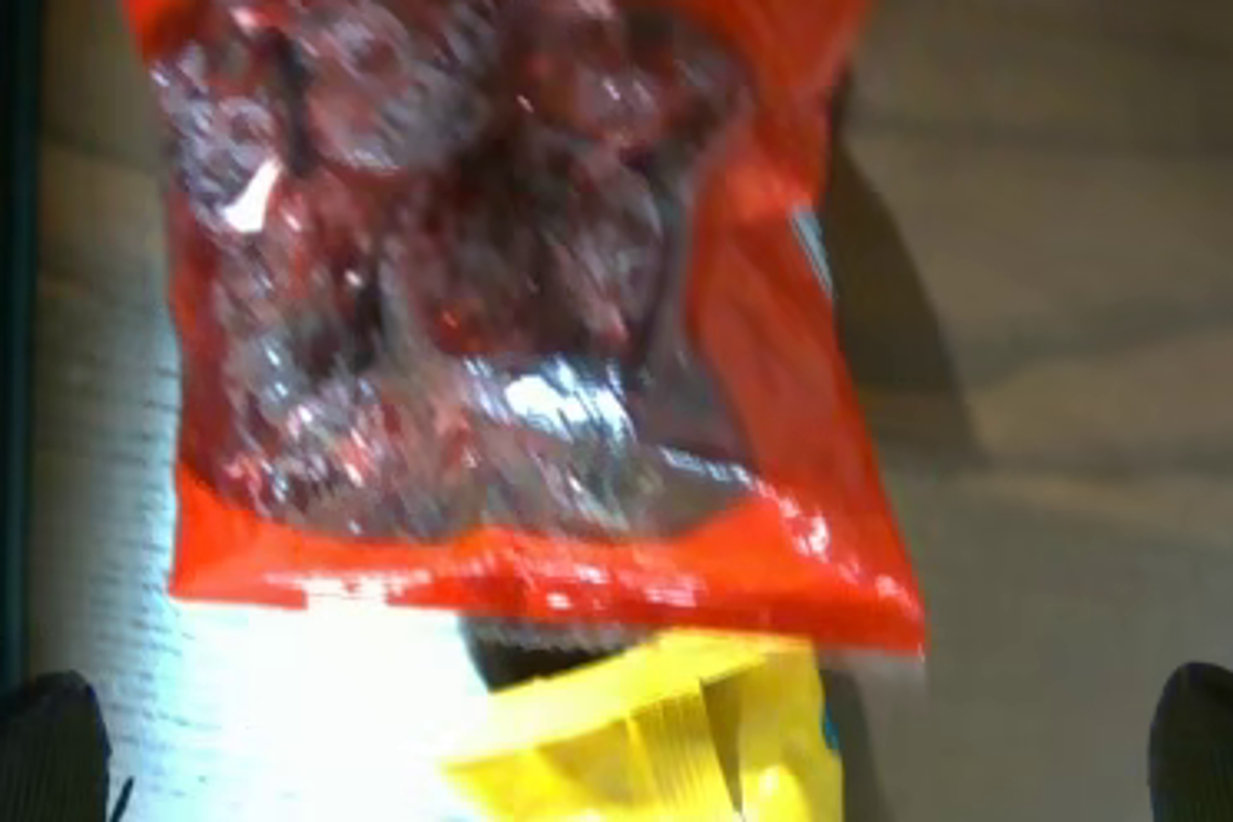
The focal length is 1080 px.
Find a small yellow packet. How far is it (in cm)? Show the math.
Pixel: (644, 773)
Endpoints: (465, 797), (840, 797)
Span in pixels = 840 - 465 = 375 px
True span ≈ 6.0 cm
Depth = focal length × true span / span in pixels = 1080 × 6.0 / 375 = 17.3 cm
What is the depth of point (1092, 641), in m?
0.178
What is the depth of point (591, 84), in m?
0.119
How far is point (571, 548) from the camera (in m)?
0.139
